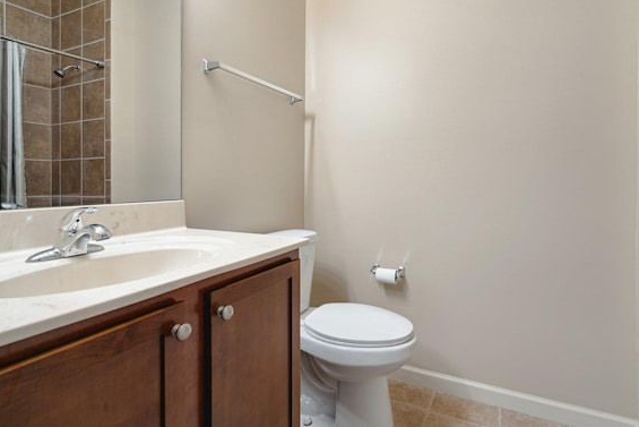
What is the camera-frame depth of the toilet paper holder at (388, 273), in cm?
168.2
